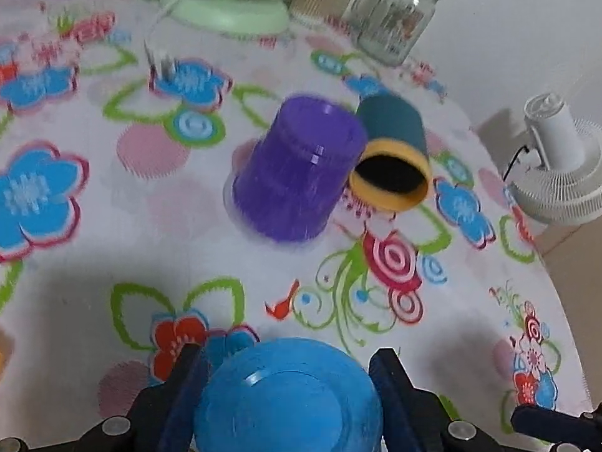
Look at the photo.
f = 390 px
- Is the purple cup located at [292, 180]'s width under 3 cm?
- No.
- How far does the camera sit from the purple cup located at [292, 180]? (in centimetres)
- 21.0 cm.
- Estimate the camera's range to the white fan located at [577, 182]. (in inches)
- 23.9 in.
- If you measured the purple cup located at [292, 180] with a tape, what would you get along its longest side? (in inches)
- 3.6 in.
